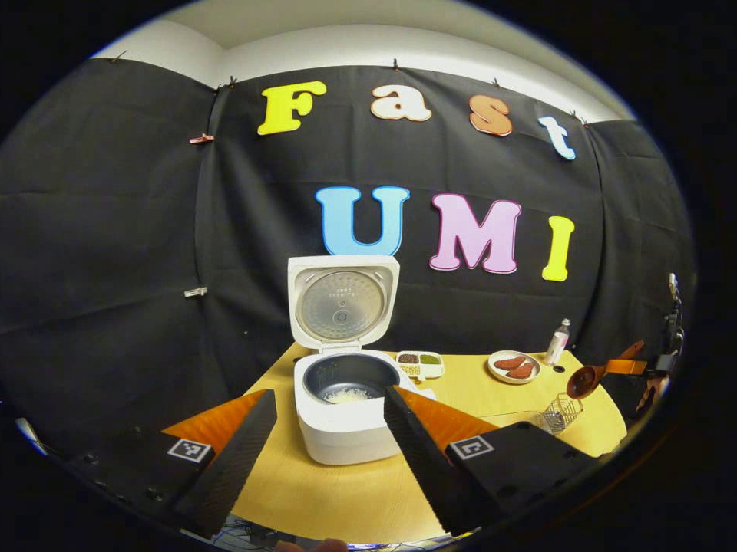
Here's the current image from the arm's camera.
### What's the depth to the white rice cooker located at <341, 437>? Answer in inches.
11.0

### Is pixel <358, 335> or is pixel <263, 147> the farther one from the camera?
pixel <263, 147>

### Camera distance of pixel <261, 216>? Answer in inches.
32.4

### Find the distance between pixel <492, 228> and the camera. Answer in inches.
31.7

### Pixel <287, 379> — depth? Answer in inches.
24.5

